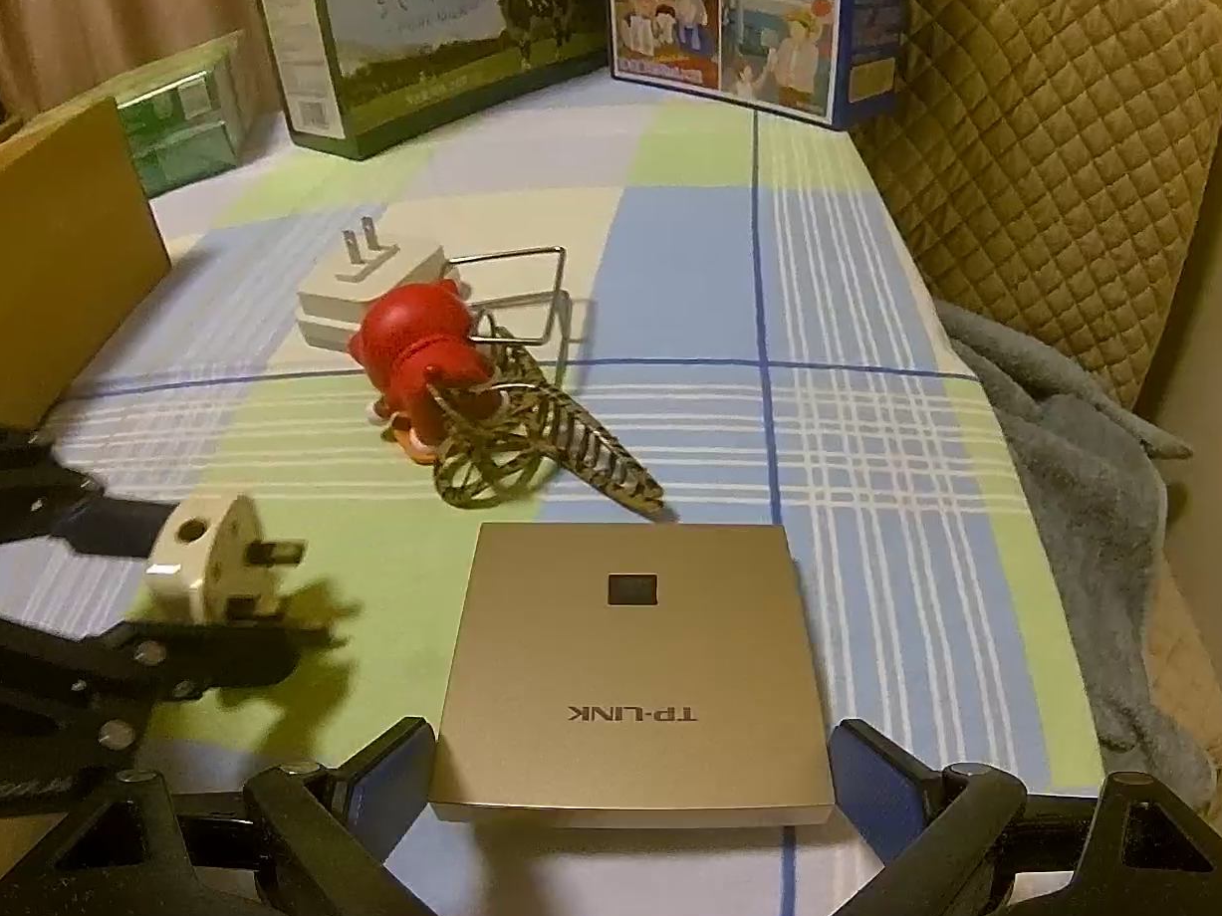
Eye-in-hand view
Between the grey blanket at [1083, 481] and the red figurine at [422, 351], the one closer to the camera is the red figurine.
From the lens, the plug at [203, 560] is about 0.165 metres away.
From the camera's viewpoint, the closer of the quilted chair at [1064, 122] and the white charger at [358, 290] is the white charger.
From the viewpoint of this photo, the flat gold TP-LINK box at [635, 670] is 0.154 metres away.
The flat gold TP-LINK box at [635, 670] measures 0.077 metres across.
